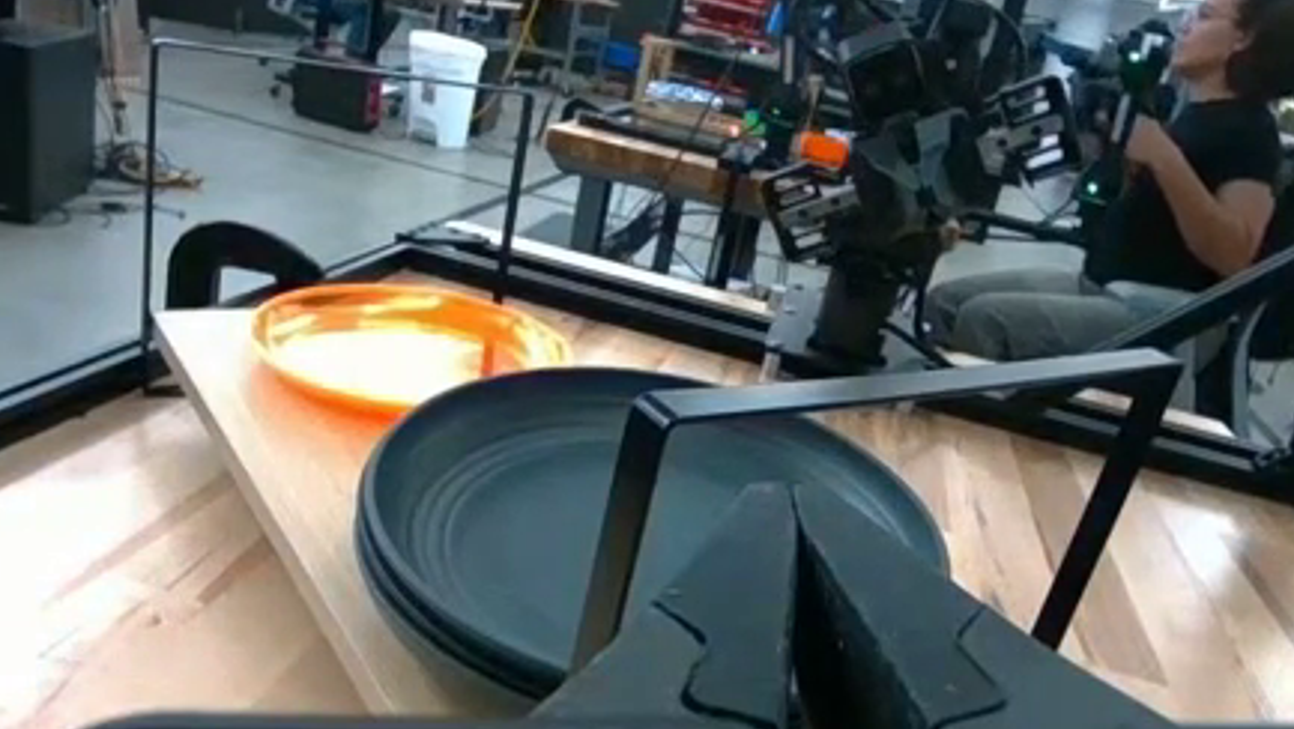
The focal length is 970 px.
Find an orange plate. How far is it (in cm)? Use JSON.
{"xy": [378, 348], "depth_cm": 51.4}
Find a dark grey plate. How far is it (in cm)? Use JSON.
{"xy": [488, 470], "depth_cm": 36.4}
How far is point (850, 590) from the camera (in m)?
0.077
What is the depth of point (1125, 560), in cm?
58.4
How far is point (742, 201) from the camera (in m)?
1.820
